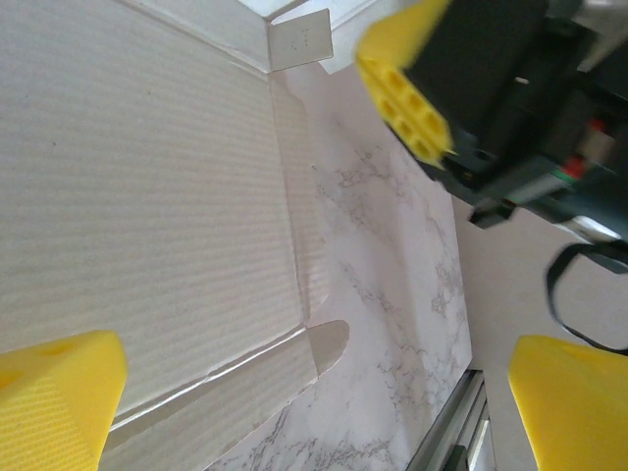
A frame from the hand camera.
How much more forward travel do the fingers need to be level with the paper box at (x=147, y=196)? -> 4.7 cm
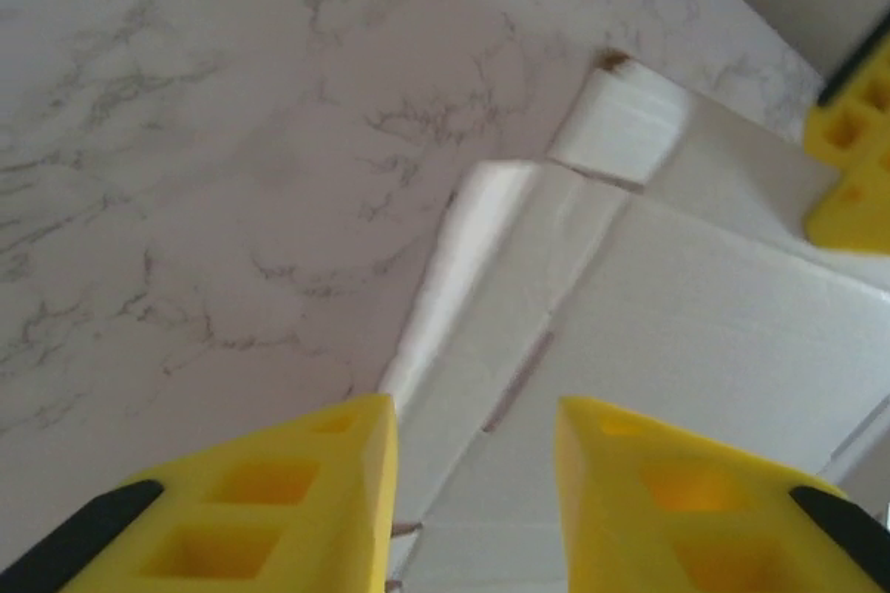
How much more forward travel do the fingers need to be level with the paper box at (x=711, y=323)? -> 7.5 cm
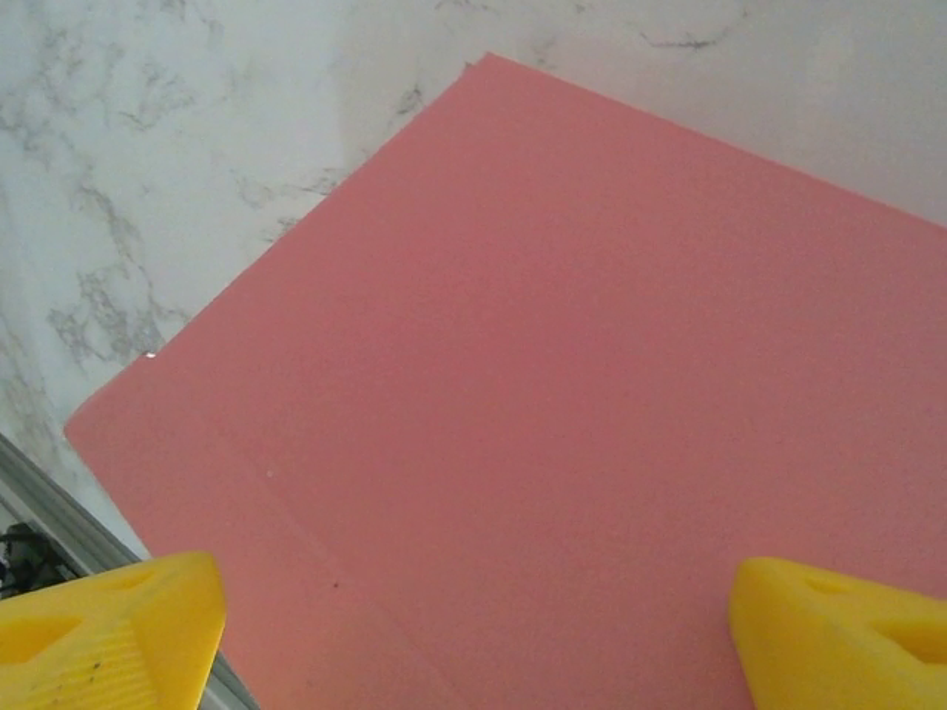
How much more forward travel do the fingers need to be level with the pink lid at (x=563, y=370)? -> 4.4 cm
